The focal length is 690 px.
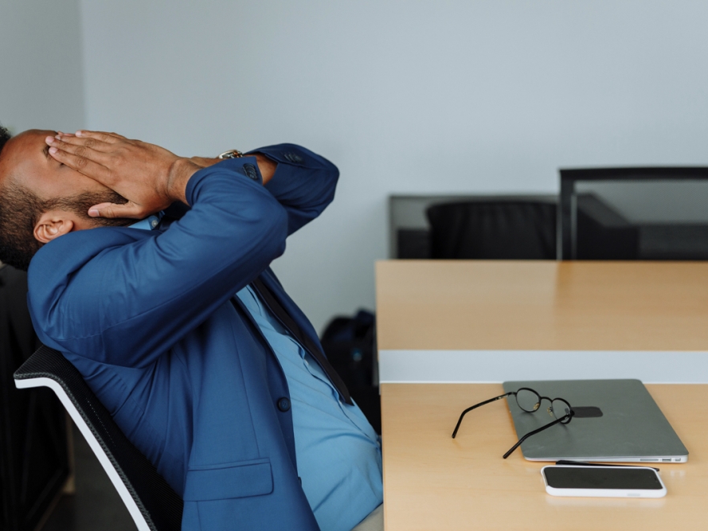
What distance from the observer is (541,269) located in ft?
6.98

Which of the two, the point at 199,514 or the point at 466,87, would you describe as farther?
the point at 466,87

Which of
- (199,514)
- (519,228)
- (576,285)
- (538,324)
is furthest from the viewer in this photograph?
(519,228)

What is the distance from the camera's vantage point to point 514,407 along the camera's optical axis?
3.94 ft

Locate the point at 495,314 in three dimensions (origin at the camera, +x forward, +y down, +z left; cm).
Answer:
(173, 12, -35)

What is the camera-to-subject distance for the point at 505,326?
1.65 m

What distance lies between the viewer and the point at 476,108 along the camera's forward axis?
124 inches

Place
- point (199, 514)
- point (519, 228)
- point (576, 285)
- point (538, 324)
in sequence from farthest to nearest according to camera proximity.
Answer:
point (519, 228)
point (576, 285)
point (538, 324)
point (199, 514)

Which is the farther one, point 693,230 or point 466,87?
point 466,87

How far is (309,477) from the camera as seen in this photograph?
3.80ft

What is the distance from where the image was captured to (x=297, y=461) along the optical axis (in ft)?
3.81

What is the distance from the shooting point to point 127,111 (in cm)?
315

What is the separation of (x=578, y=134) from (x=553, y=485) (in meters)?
2.51

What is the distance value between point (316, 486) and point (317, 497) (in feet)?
0.06

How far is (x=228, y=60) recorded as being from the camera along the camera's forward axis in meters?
3.10

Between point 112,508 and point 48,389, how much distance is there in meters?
0.46

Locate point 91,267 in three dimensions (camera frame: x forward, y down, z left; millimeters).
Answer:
(938, 2, 357)

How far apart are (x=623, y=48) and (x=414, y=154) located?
40.4 inches

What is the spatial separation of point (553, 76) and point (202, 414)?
8.49 ft

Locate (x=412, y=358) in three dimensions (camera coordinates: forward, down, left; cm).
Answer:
(145, 19, -12)

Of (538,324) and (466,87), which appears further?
(466,87)

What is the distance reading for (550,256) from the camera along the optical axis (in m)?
2.86

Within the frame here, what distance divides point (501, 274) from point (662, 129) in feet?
5.23
